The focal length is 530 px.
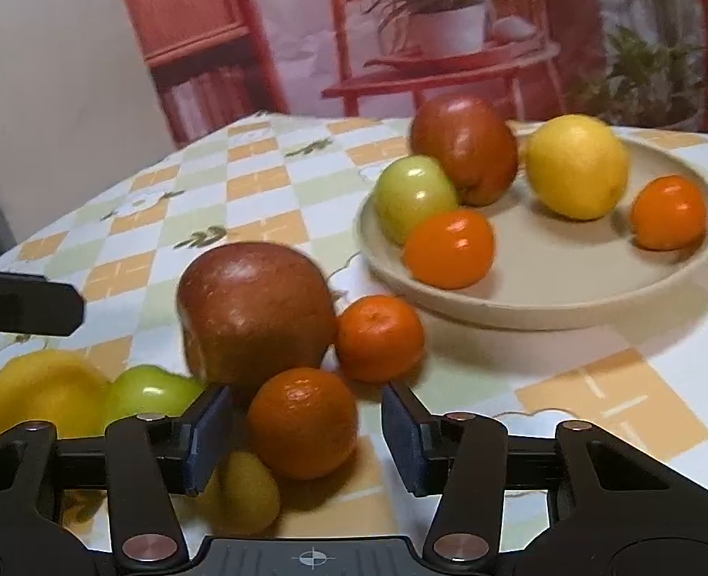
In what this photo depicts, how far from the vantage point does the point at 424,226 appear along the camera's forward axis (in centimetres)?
24.4

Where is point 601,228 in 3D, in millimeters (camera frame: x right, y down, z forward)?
(136, -31, 266)

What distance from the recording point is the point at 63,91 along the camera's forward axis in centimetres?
106.9

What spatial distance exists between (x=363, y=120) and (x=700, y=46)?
0.92m

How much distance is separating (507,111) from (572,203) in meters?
0.77

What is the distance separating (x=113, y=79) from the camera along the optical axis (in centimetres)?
107.9

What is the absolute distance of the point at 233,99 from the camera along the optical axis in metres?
0.86

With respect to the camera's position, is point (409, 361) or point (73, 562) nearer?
point (73, 562)

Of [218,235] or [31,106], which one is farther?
[31,106]

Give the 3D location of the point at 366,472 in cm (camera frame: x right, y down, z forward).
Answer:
(0.5, 6.4, 17.8)

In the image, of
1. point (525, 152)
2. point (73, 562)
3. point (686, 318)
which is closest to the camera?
point (73, 562)

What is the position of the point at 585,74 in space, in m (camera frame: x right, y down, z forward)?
(0.473, -0.418, 0.928)

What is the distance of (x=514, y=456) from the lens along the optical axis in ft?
0.31

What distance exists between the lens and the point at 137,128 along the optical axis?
114.9cm

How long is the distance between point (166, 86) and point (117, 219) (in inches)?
19.01

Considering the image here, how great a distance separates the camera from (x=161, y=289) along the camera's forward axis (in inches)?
12.68

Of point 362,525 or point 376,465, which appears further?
point 376,465

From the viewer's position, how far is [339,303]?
0.27m

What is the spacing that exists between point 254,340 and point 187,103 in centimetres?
79.5

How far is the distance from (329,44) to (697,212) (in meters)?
0.76

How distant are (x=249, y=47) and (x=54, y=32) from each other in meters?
0.58

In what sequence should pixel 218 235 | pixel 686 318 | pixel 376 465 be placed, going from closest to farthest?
pixel 376 465, pixel 686 318, pixel 218 235

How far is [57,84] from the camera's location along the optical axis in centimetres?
105.7
